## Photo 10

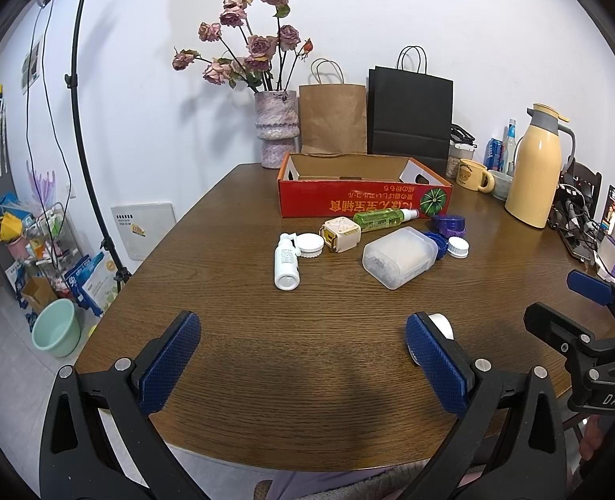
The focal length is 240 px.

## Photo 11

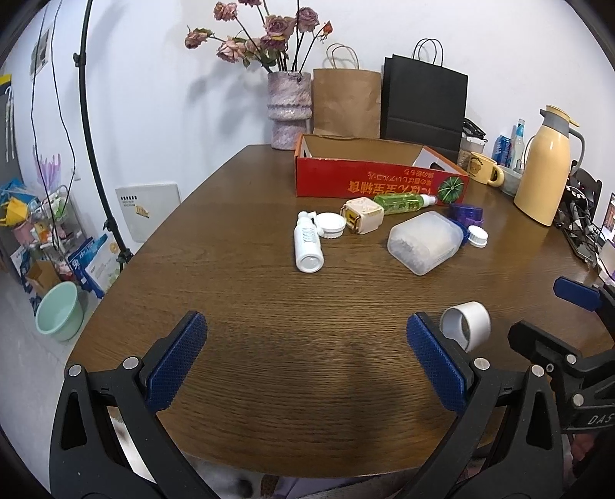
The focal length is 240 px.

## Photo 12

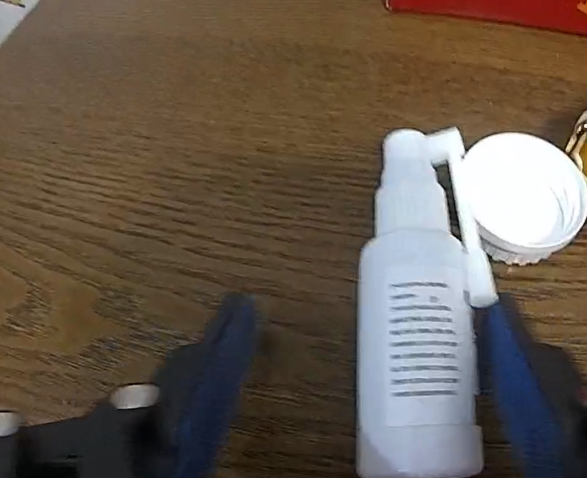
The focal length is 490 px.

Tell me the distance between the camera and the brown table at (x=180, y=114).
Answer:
18.1 centimetres
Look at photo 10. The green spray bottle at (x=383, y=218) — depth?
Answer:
37.7 centimetres
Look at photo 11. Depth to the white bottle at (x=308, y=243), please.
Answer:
24.7 centimetres
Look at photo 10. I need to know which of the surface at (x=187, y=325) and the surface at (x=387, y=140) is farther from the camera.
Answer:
the surface at (x=387, y=140)
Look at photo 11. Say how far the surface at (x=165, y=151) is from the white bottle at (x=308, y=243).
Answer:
85.8 centimetres
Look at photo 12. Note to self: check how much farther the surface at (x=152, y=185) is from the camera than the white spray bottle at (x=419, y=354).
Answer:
6.3 centimetres
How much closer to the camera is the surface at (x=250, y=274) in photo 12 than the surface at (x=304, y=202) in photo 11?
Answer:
23.2 centimetres
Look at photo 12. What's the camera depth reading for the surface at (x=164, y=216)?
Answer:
15.9 centimetres
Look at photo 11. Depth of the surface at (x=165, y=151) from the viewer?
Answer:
77.7 centimetres
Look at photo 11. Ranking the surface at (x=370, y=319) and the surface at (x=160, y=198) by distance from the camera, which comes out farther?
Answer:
the surface at (x=160, y=198)
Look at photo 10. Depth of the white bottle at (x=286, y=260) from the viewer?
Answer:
28.3 centimetres
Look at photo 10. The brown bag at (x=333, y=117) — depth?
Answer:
64.3 centimetres
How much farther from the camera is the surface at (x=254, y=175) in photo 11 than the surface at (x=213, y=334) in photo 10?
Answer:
25.3 centimetres
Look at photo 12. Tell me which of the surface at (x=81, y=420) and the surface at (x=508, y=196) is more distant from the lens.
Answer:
the surface at (x=508, y=196)
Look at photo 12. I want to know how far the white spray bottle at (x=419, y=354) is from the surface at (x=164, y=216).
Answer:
9.5 centimetres
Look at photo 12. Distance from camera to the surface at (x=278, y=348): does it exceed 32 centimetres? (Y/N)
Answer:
N
